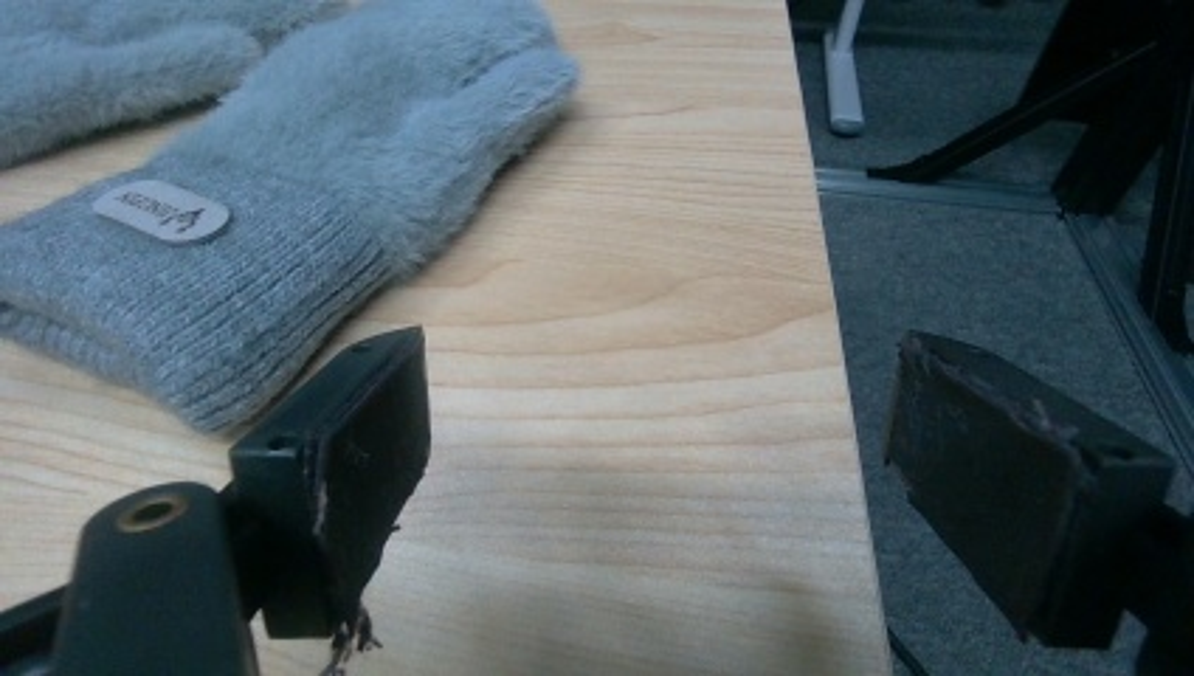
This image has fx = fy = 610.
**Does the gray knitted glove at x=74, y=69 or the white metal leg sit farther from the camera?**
Between the white metal leg and the gray knitted glove at x=74, y=69, the one that lies farther from the camera is the white metal leg.

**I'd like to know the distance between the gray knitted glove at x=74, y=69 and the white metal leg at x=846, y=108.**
A string stretched from the gray knitted glove at x=74, y=69 to the white metal leg at x=846, y=108 would measure 107.9 cm.

